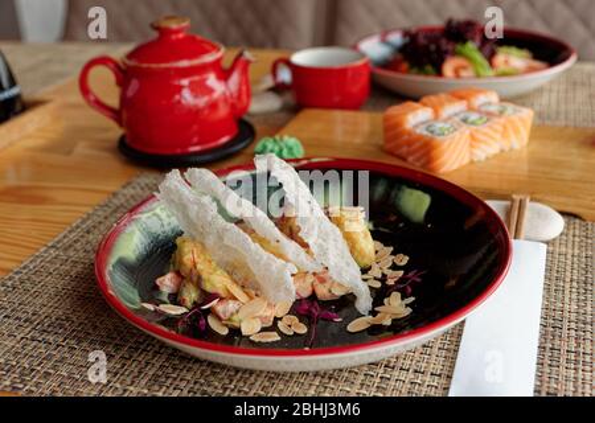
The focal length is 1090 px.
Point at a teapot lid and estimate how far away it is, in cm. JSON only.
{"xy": [173, 46], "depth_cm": 113.5}
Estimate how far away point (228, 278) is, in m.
0.89
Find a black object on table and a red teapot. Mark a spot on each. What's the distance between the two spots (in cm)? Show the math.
Black object on table: at (192, 157), depth: about 114.8 cm
Red teapot: at (175, 91), depth: about 113.0 cm
Offset across the image: about 6.9 cm
Depth offset = 114.8 - 113.0 = 1.8 cm
Straight-line distance = sqrt(offset across the image^2 + depth offset^2) = sqrt(6.9^2 + 1.8^2) = 7.1 cm
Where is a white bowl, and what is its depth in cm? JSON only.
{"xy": [442, 85], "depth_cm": 129.4}
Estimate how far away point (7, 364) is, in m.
0.86
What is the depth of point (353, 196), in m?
1.01
